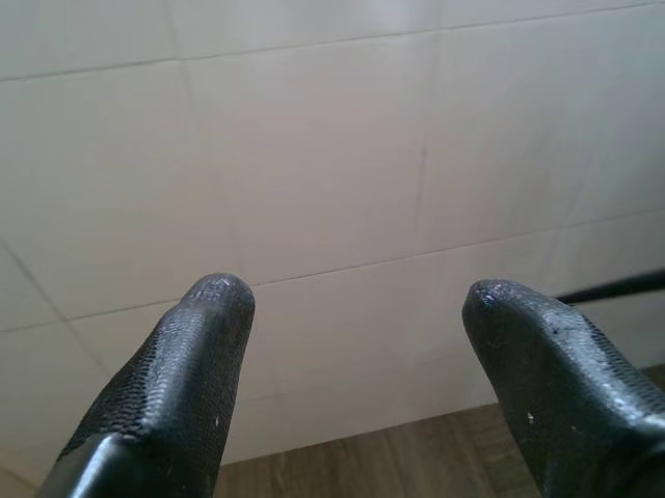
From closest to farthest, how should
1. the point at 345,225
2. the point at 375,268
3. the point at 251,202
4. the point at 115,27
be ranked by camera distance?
the point at 115,27, the point at 251,202, the point at 345,225, the point at 375,268

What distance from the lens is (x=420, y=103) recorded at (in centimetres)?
37.8

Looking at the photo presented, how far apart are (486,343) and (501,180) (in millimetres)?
404

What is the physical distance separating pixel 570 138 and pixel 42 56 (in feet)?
1.55

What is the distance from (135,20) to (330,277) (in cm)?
32.4

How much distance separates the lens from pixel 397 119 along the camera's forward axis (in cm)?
38.5

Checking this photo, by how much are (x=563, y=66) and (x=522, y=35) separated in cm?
5.9

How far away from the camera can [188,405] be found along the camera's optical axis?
6.1cm

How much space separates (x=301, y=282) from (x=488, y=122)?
27.0cm

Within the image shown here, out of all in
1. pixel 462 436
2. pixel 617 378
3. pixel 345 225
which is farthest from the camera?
pixel 462 436

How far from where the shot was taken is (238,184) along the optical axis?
0.40 meters

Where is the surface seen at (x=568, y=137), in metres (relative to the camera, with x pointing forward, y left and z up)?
(0.438, -0.242, 0.115)

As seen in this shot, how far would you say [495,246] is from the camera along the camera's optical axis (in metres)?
0.53

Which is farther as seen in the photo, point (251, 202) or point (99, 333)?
point (99, 333)

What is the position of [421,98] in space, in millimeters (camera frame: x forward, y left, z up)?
(375, -76, 133)

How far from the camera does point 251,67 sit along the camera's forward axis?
32.8cm

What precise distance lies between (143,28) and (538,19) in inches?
12.13

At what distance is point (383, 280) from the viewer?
1.764 feet

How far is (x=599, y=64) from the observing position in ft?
1.27

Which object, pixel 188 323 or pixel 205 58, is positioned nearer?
pixel 188 323

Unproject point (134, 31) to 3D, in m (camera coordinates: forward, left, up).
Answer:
(0.295, 0.141, 0.152)

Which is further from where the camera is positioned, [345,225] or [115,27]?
[345,225]

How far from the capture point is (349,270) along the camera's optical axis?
512 mm
